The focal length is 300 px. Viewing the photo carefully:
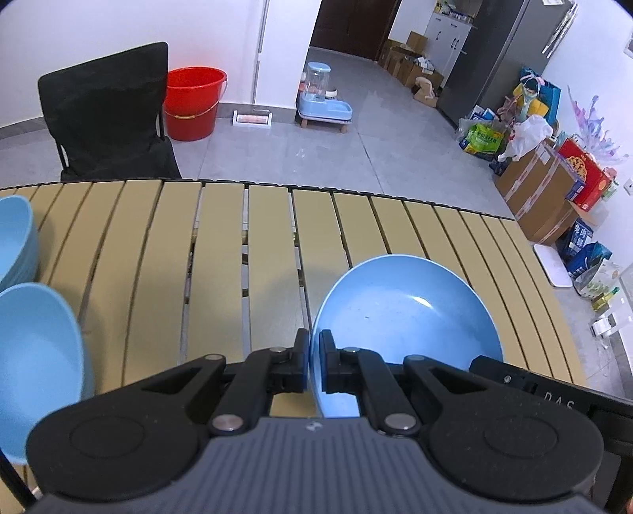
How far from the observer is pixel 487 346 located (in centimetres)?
18.6

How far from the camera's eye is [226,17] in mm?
953

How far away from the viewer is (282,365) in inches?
3.93

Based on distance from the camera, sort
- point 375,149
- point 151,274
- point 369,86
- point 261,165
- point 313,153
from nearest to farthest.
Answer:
point 151,274 < point 261,165 < point 313,153 < point 375,149 < point 369,86

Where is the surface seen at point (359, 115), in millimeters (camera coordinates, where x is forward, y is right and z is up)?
(1777, 275, 989)

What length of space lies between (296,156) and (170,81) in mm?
755

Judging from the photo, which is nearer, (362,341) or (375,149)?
(362,341)

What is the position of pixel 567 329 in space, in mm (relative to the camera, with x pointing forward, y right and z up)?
(375, 443, -115)

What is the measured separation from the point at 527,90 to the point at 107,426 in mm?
2543

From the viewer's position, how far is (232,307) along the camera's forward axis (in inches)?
11.04

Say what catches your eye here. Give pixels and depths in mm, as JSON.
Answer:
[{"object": "held plate", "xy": [407, 312], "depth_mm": 207}]

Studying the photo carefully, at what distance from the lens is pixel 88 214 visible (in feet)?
0.976

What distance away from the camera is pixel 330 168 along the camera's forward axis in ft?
4.322

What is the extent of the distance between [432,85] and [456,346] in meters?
3.287

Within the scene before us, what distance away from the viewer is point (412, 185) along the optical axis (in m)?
1.413

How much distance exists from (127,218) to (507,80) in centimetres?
265.5

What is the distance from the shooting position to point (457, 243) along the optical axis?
0.420 metres

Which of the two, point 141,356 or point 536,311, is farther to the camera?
point 536,311
